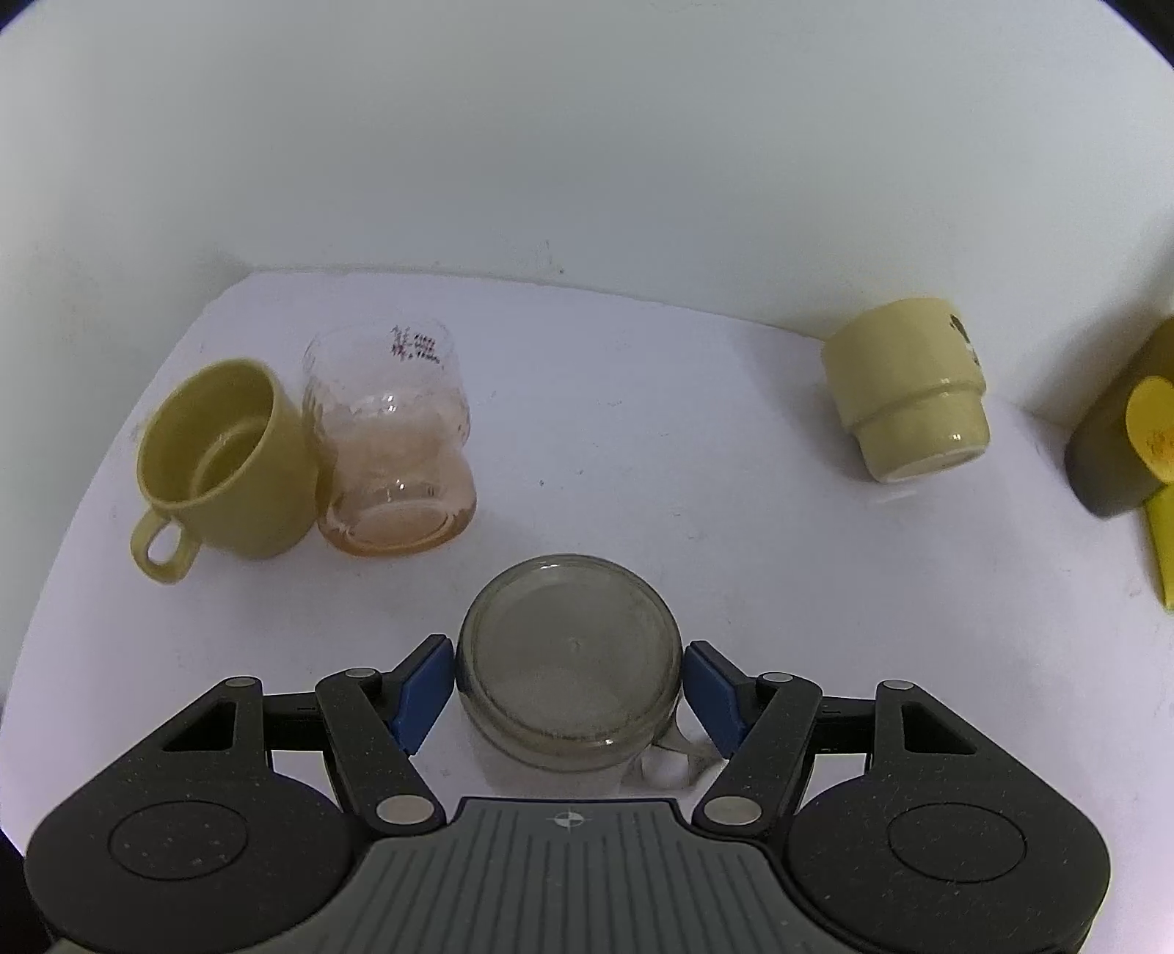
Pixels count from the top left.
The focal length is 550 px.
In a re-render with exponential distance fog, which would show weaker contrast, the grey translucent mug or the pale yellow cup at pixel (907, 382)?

the pale yellow cup

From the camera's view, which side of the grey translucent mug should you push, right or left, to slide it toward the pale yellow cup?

left

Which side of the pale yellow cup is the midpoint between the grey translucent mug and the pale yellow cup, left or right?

left

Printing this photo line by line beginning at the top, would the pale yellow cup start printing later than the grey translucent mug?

no

